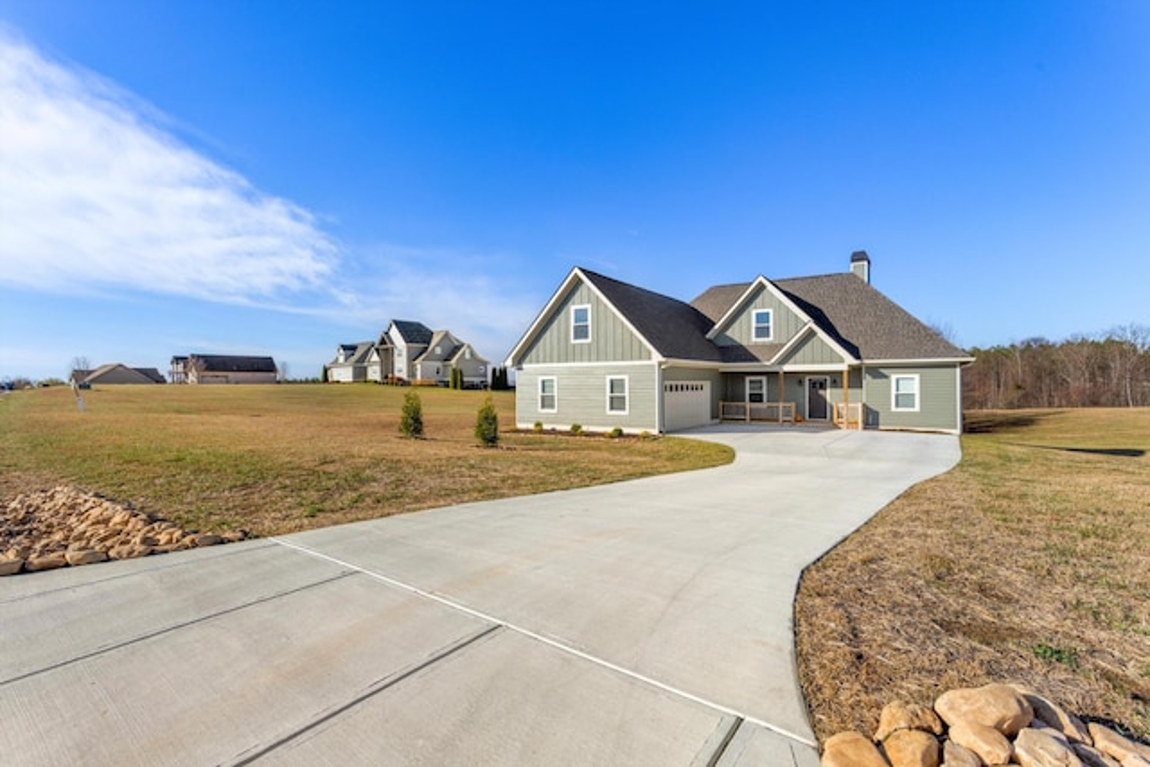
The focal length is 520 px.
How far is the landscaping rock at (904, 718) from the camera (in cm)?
258.1
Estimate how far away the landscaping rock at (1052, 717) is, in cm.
257.2
